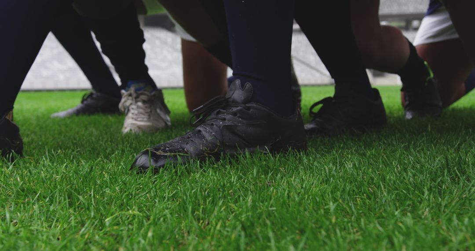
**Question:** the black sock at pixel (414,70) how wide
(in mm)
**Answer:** 90 mm

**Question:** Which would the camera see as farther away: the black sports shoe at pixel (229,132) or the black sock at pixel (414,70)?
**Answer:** the black sock

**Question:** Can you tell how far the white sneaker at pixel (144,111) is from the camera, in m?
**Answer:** 1.468 m

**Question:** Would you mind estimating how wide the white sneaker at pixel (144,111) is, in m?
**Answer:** 0.103 m

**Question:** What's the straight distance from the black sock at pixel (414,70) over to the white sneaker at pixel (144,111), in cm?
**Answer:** 70.7 cm

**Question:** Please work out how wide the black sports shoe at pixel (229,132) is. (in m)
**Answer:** 0.103 m

